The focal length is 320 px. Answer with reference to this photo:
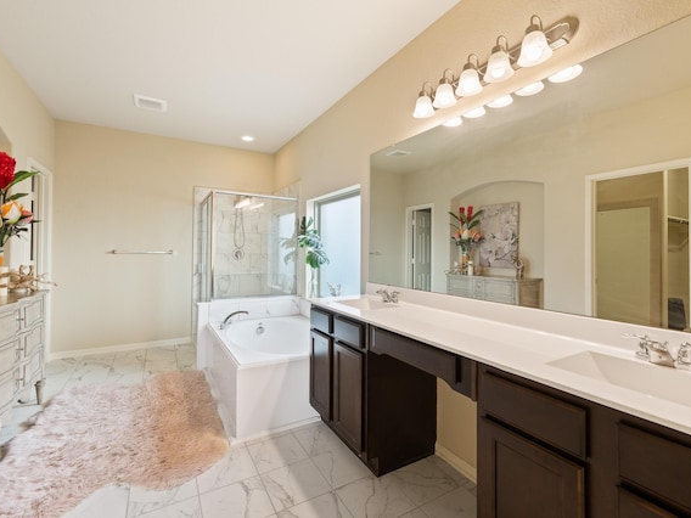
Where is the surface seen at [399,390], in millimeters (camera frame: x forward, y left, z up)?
(1820, -301, -742)

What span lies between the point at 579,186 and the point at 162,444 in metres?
2.64

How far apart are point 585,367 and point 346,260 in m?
2.08

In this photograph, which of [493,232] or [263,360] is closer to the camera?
[493,232]

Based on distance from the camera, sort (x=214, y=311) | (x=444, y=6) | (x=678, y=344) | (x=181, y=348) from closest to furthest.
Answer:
(x=678, y=344)
(x=444, y=6)
(x=214, y=311)
(x=181, y=348)

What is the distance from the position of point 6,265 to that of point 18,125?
1.13 meters

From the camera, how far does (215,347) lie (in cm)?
271

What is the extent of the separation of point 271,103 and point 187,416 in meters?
2.76

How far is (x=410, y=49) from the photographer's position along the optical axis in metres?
2.14

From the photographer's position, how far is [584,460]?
2.79 ft

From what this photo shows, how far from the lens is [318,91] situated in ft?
9.21

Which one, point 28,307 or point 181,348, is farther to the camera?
point 181,348

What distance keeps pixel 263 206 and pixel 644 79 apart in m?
3.30

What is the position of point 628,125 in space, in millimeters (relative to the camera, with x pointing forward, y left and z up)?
(1189, -1019, 481)

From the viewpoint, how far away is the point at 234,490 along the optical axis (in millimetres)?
1640

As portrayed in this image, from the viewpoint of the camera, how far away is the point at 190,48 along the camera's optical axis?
87.7 inches

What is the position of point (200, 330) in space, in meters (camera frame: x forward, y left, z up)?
(3.22, 1.48, -0.72)

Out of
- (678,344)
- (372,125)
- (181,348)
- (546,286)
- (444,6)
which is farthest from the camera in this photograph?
(181,348)

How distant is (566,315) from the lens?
1.36m

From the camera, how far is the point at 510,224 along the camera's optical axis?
1576mm

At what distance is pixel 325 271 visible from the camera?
3.37 m

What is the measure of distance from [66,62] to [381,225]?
2.70 metres

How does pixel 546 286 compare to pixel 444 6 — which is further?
pixel 444 6
